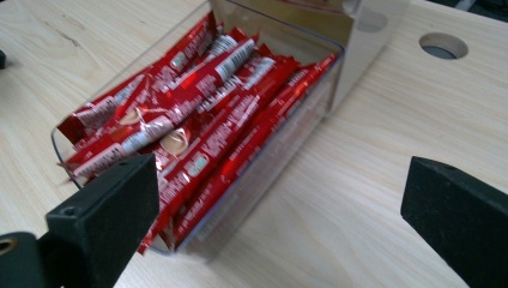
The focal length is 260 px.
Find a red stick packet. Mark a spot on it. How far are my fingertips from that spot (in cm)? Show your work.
Where the fingertips would meet: at (274, 159), depth ≈ 11.2 cm
Red stick packet: at (272, 117), depth ≈ 15.0 cm
Forward = object depth - fingertip depth = 15.0 - 11.2 = 3.8 cm
Right of the fingertips ≈ 0.2 cm
Down from the fingertips ≈ -2.2 cm
Straight-line distance = √(forward² + right² + down²) = √(3.8² + 0.2² + (-2.2)²) = 4.4 cm
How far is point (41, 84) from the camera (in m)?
0.287
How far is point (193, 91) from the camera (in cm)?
16.2
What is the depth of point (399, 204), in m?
0.191
